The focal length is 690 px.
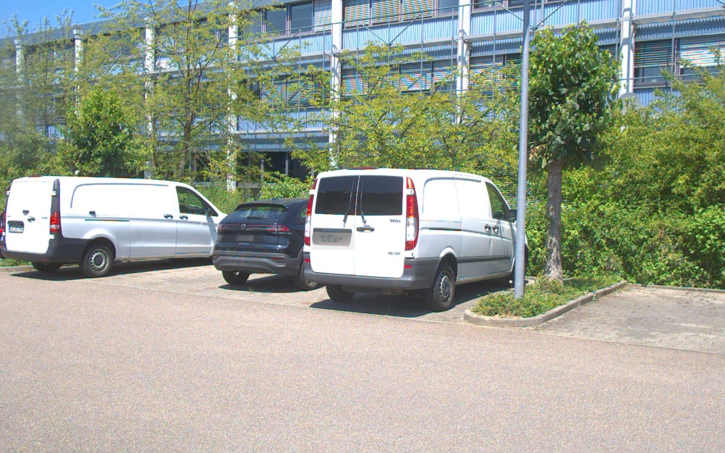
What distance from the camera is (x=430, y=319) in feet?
29.4

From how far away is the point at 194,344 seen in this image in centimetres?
746

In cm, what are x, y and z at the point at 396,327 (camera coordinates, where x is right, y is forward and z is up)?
(41, 841, -117)

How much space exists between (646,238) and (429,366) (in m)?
7.81

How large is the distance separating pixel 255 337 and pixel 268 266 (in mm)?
3357

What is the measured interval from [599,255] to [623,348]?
20.4ft

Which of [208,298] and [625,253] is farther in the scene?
[625,253]

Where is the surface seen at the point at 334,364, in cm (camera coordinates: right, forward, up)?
(-27, 656, -124)

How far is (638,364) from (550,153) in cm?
422

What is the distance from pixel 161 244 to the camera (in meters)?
14.6

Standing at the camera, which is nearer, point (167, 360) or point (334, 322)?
point (167, 360)

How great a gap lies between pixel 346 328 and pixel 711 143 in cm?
819

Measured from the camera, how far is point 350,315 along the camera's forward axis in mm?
9344

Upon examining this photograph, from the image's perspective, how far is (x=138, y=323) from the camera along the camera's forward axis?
28.3ft

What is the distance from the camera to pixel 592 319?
347 inches

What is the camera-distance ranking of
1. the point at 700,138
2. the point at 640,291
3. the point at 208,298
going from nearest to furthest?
the point at 208,298 < the point at 640,291 < the point at 700,138

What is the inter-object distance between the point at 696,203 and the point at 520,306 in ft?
18.5

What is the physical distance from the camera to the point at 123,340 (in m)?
7.68

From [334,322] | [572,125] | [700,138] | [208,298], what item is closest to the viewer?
[334,322]

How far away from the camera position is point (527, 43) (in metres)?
8.96

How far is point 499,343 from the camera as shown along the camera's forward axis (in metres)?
7.45

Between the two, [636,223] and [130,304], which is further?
[636,223]

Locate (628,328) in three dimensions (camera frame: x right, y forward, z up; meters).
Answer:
(3.16, 8.25, -1.16)
